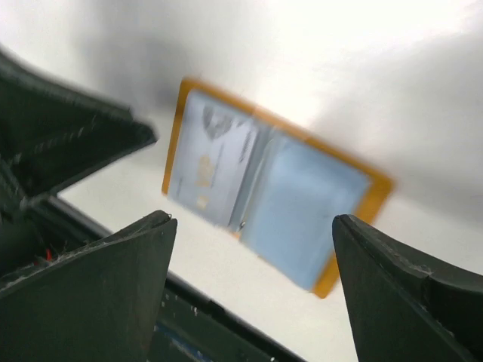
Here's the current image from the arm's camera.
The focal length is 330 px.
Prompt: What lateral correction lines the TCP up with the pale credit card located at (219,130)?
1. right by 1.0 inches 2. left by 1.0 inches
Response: 2.

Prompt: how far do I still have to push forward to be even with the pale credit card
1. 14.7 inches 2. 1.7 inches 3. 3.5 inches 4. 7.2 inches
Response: 3.

